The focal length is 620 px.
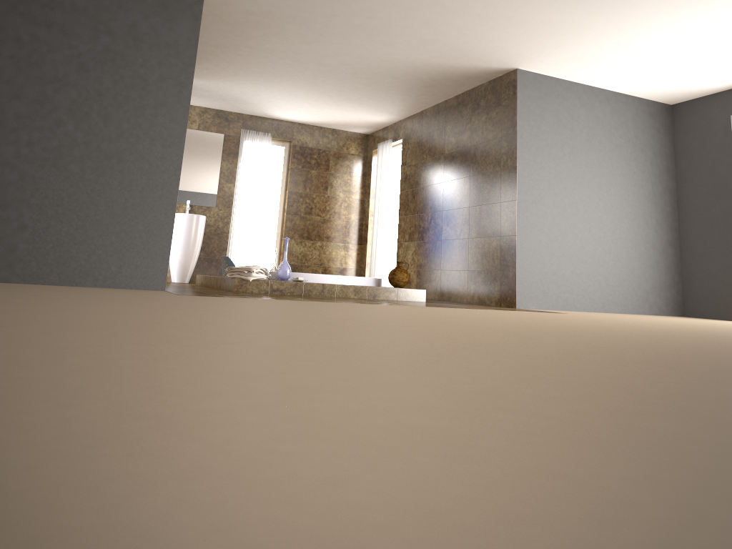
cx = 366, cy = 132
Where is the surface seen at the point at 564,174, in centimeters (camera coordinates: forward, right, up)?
(666, 214, -46)

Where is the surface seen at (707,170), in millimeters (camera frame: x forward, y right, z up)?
(6999, 3867, -431)

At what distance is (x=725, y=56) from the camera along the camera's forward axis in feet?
19.6

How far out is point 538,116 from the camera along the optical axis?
6.66m

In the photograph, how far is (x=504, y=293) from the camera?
20.6ft

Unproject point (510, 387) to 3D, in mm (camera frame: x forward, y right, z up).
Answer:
(1067, 250, -441)

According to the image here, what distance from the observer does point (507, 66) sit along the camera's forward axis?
662cm

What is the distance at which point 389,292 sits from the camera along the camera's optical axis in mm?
6219

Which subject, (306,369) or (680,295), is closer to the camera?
(306,369)

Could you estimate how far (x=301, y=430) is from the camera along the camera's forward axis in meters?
0.67

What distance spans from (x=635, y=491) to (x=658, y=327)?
12.6ft

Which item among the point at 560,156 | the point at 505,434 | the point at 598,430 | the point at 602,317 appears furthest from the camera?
the point at 560,156

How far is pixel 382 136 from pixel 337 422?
8.85 meters

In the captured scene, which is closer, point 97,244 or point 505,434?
point 505,434

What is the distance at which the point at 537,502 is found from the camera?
492 millimetres

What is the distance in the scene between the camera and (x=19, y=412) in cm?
68

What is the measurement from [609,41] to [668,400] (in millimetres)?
5278

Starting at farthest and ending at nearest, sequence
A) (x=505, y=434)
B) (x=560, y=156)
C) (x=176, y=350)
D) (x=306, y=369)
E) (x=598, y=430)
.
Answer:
1. (x=560, y=156)
2. (x=176, y=350)
3. (x=306, y=369)
4. (x=598, y=430)
5. (x=505, y=434)

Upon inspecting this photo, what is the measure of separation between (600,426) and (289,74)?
6.75 meters

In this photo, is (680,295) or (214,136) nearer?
(680,295)

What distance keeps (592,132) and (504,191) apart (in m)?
1.32

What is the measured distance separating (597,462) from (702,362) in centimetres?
138

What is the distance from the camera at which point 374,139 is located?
9.83 metres
